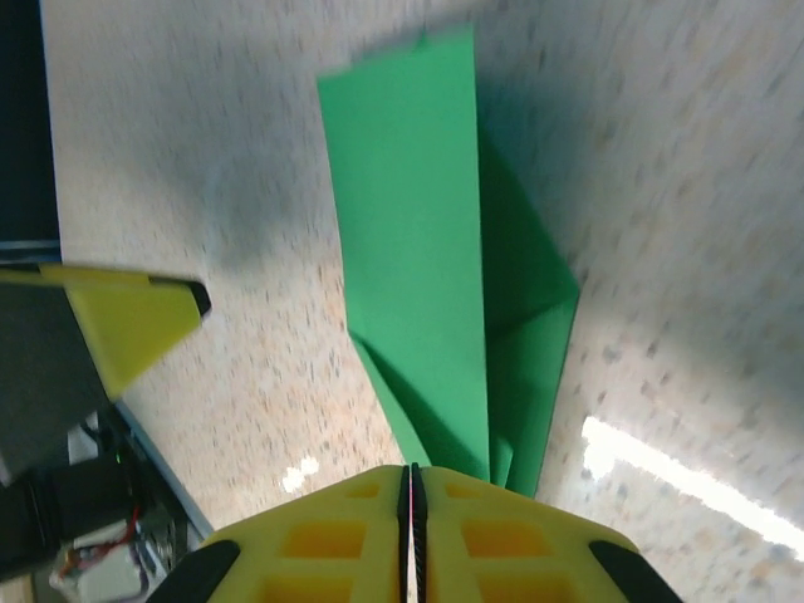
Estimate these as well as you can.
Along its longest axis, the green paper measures 130mm.
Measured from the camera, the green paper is 125mm away.
